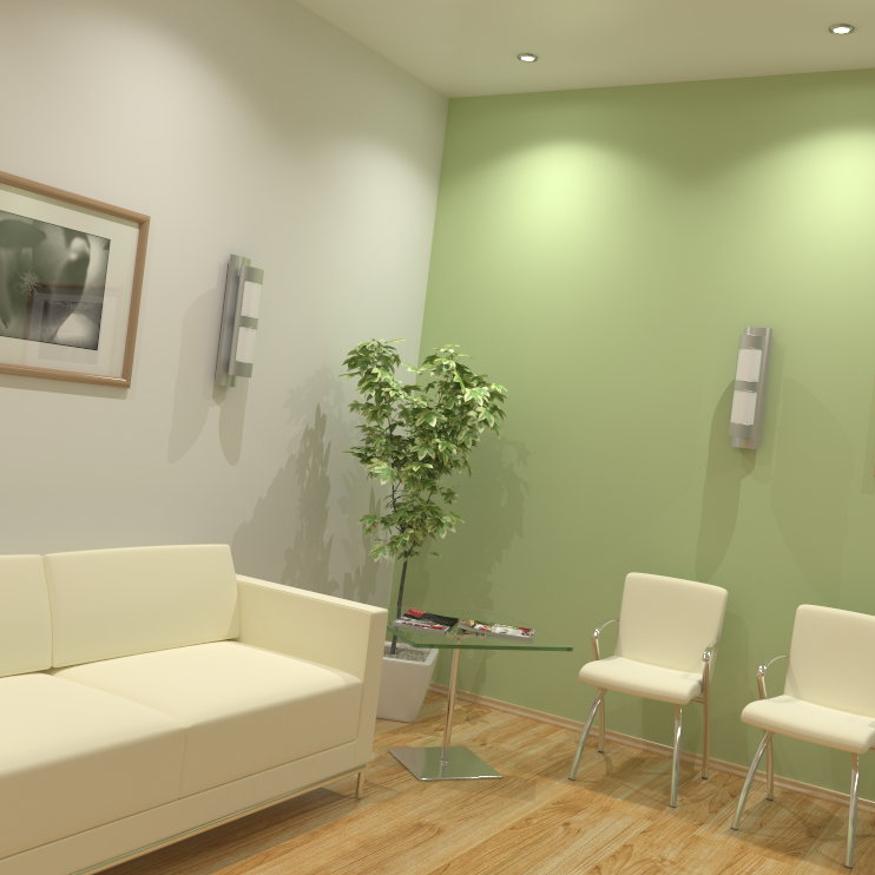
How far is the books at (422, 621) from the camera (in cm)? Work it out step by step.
Edge pixels: (398, 616), (457, 624)
Physical size ≈ 26.0 cm
Size in the image = √((457 − 398)² + (624 − 616)²) = 60 px
Focal length ≈ 1050 px
Depth = focal length × physical size ÷ size in the image = 1050 × 26.0 ÷ 60 = 455.0 cm
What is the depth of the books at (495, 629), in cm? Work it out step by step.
Edge pixels: (457, 625), (534, 634)
Physical size ≈ 33.7 cm
Size in the image = √((534 − 457)² + (634 − 625)²) = 78 px
Depth = focal length × physical size ÷ size in the image = 1050 × 33.7 ÷ 78 = 453.7 cm
